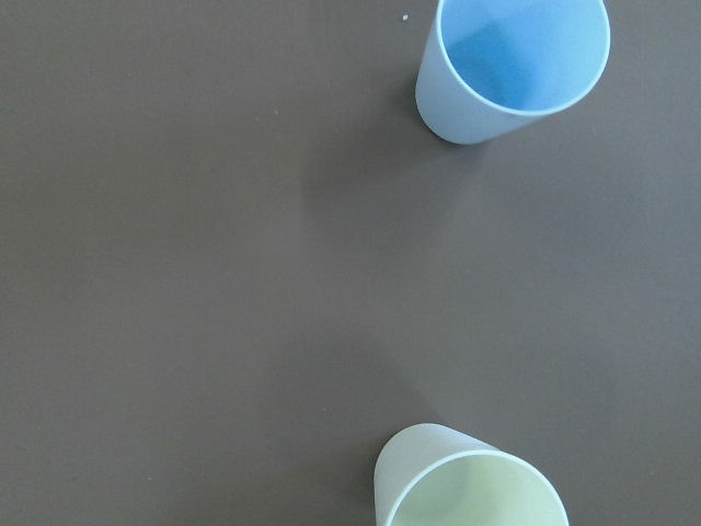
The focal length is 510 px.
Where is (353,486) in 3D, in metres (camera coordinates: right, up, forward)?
(0.001, -0.118, 0.274)

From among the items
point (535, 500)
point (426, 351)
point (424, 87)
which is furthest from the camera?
point (426, 351)

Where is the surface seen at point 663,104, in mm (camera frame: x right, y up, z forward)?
(191, 99, 310)

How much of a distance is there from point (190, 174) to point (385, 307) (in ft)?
0.419

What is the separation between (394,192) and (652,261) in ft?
0.525

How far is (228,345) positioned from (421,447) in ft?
0.368

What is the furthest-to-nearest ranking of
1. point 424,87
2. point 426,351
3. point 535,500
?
point 426,351, point 424,87, point 535,500

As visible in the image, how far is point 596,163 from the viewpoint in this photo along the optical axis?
0.990 ft

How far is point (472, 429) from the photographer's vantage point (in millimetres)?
284

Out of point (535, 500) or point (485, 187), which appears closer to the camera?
point (535, 500)

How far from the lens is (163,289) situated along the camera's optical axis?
0.269 m

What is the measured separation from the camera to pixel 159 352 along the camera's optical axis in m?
0.267

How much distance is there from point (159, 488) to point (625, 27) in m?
0.376

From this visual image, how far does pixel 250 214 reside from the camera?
0.908ft

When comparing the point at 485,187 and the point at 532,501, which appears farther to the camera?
the point at 485,187

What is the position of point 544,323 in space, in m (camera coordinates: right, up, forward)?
(0.111, -0.033, 0.292)

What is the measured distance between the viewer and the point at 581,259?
29.7cm

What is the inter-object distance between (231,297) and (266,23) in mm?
153

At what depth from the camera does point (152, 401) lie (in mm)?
265

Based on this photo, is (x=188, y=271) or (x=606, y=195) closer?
(x=188, y=271)

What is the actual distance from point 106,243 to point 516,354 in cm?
23.1

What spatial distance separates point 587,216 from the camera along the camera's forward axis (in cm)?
29.9

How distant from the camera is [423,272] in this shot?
0.286 metres
